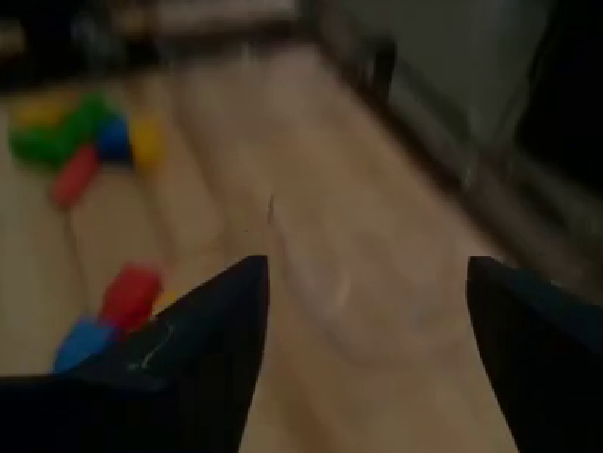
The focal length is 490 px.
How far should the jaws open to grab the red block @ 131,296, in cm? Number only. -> 3.8
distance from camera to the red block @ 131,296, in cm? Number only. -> 40.0
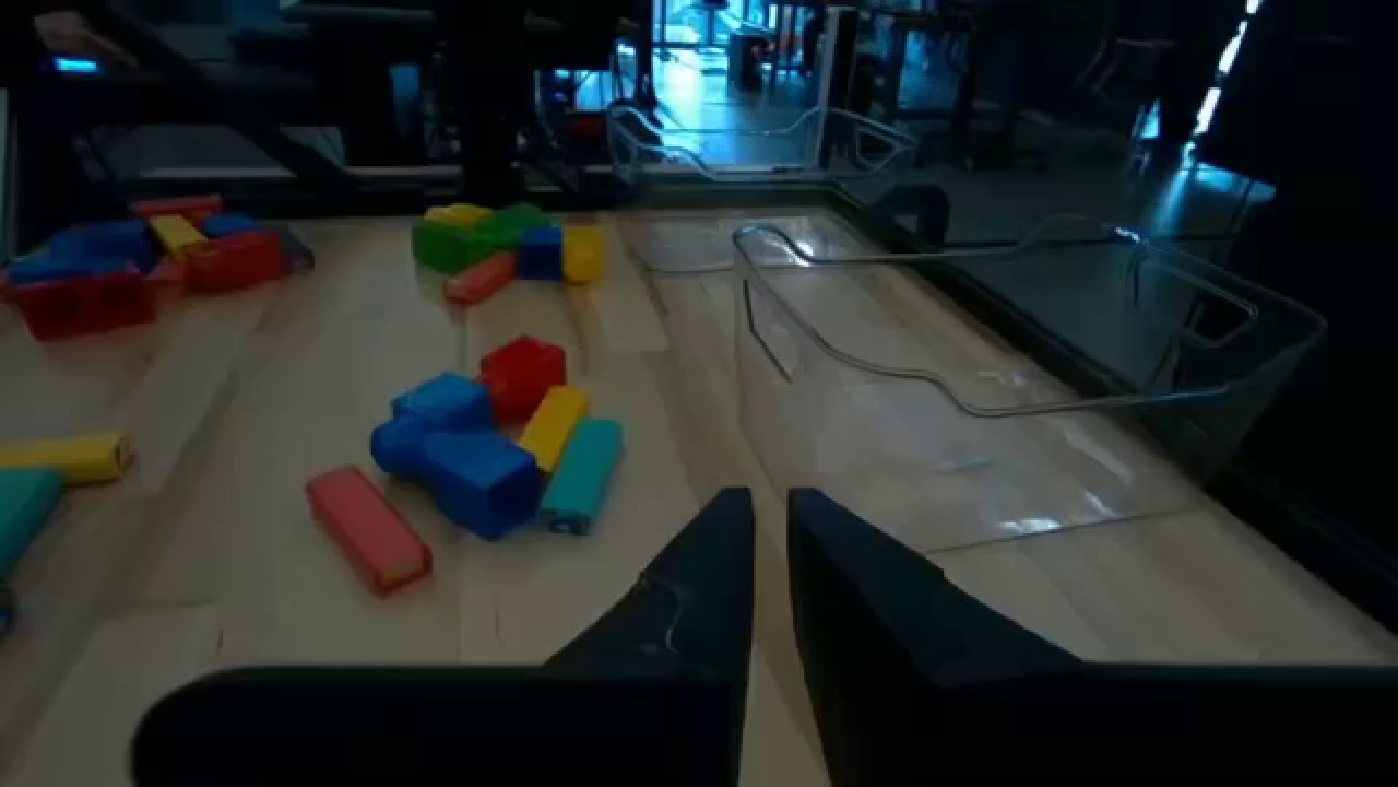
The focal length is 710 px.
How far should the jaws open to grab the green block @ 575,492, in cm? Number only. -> 2.6
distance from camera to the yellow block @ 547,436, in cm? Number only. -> 36.5
